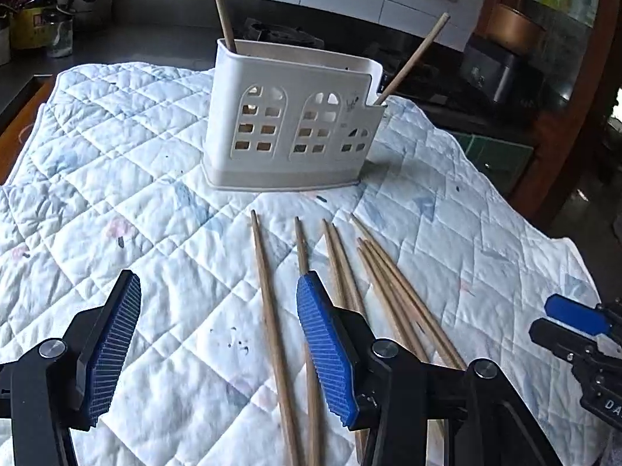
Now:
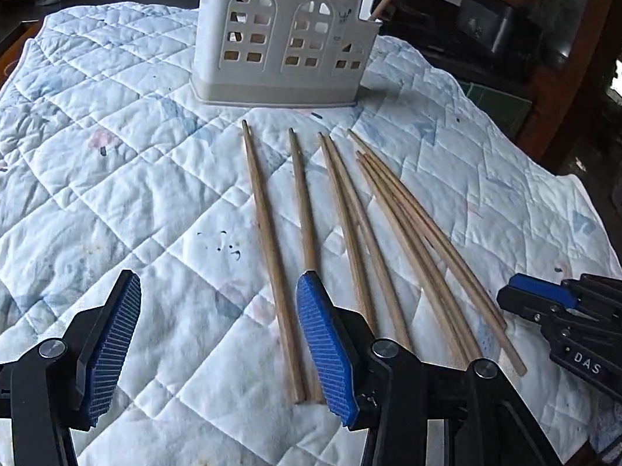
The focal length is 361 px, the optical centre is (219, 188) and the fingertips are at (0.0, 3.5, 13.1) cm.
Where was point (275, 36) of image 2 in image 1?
[284, 126]
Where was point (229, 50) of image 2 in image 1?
[241, 141]
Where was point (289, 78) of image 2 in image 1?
[296, 165]
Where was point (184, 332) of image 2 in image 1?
[199, 419]
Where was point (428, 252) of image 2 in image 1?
[418, 338]
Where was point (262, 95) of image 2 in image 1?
[270, 180]
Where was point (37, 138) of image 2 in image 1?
[56, 222]
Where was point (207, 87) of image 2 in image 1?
[219, 174]
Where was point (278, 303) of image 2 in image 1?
[280, 392]
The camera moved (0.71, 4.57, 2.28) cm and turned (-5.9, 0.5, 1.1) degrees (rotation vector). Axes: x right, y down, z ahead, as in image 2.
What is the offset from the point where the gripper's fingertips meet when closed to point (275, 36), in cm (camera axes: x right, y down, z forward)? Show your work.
Same point in image 1: (284, 126)
Lens distortion: too large to triangulate
Depth ~ 30.7 cm
Right of the camera ~ 5.2 cm
Down from the camera ~ -13.9 cm
Offset = (right, down, depth) - fingertips = (5.2, -13.9, 30.7) - (0.0, 3.5, 13.1) = (5.2, -17.4, 17.6) cm
Would the fingertips close on that exact spot? no
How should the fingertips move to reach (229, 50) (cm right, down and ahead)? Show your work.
Same point in image 1: (241, 141)
Lens distortion: too large to triangulate
Depth ~ 31.2 cm
Right of the camera ~ 1.0 cm
Down from the camera ~ -12.5 cm
Offset = (right, down, depth) - fingertips = (1.0, -12.5, 31.2) - (0.0, 3.5, 13.1) = (1.0, -16.0, 18.1) cm
Would the fingertips close on that exact spot? no
